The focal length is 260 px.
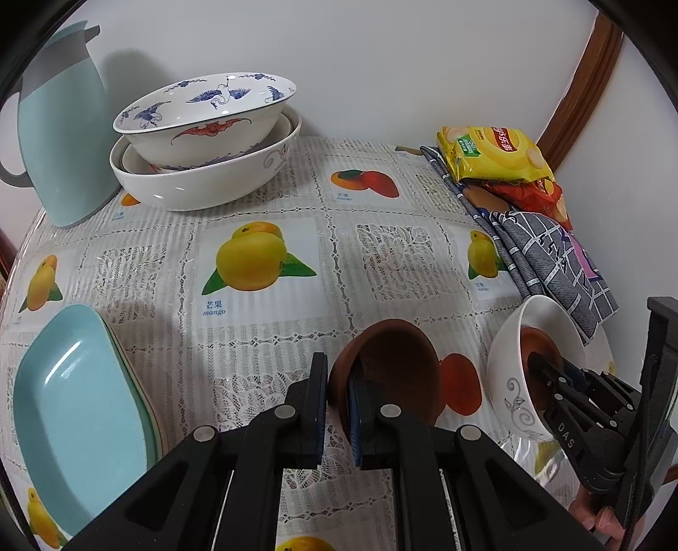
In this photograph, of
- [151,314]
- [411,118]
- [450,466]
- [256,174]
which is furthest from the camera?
[411,118]

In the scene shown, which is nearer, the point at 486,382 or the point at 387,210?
the point at 486,382

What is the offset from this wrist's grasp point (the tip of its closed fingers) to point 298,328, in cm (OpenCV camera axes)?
(-2.5, -1.1, 4.9)

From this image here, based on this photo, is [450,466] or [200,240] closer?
[450,466]

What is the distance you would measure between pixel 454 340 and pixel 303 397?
158 mm

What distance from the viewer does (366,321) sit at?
7.61 inches

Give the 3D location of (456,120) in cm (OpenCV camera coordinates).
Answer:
(21.7, -31.1, 35.1)

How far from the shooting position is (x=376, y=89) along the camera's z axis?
0.290m

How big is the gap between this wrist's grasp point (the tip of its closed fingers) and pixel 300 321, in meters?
0.060

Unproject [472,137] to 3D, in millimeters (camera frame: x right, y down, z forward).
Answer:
(201, -230, 291)

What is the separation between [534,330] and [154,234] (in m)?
0.351

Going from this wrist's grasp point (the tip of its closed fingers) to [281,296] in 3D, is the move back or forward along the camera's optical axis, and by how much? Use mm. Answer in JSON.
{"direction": "forward", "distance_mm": 59}

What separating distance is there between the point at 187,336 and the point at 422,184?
1.059ft

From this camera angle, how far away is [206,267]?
0.186 metres

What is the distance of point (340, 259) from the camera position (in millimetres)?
217

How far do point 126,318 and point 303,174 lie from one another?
0.230m

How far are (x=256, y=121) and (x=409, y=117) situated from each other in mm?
296

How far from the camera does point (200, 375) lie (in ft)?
0.490

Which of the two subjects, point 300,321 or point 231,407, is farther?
point 300,321

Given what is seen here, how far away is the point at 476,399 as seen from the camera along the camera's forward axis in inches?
7.00

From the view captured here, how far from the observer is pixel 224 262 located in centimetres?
18.9

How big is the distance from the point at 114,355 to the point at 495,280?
33.8 centimetres

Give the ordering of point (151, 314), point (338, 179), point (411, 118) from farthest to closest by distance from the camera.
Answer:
point (411, 118) > point (338, 179) > point (151, 314)

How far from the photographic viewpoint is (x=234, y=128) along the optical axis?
0.510 feet

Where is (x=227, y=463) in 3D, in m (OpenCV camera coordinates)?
(-0.032, 0.051, 0.062)

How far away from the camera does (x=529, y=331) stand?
0.582 feet

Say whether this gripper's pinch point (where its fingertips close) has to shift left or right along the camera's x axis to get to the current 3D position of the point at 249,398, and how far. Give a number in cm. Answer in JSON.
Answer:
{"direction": "left", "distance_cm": 5.4}
